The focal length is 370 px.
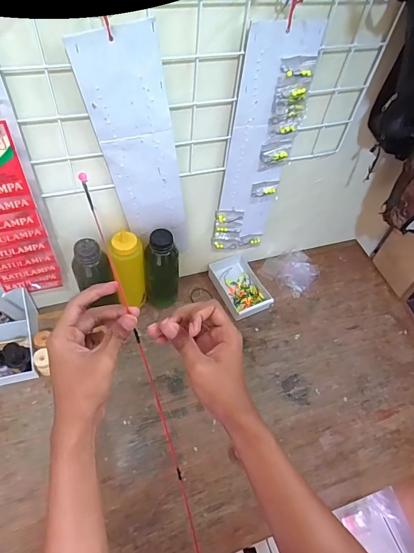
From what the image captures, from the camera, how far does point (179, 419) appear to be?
0.637 meters

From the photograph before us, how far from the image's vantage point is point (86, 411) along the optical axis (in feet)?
1.113

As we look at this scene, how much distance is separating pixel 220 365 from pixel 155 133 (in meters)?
0.317

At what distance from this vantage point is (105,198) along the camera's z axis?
0.586 metres

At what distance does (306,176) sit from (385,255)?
0.368 m

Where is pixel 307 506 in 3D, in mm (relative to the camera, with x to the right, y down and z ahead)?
(95, 216, 350)

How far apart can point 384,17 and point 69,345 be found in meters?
0.566

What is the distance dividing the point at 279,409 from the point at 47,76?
613 mm

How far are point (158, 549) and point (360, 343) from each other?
0.511m

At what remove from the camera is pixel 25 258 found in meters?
0.600

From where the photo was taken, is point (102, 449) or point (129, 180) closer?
point (129, 180)

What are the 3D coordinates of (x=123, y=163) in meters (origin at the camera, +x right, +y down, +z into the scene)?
(-0.117, -0.159, 0.522)

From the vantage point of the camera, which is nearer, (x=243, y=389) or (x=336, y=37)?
(x=243, y=389)

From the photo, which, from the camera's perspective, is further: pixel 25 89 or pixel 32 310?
pixel 32 310

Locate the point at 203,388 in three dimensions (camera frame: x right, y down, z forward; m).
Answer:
(-0.003, 0.111, 0.369)

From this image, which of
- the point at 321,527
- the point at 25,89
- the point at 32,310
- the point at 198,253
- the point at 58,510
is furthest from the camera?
the point at 198,253

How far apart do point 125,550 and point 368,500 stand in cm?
99.7

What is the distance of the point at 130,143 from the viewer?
0.500 meters

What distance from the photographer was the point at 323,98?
574 mm

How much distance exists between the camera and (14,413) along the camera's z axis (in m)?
0.629

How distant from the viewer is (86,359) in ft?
1.140

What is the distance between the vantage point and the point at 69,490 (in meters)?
0.316

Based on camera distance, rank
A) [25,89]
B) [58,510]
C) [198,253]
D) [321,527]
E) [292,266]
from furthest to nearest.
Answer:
[292,266] → [198,253] → [25,89] → [321,527] → [58,510]
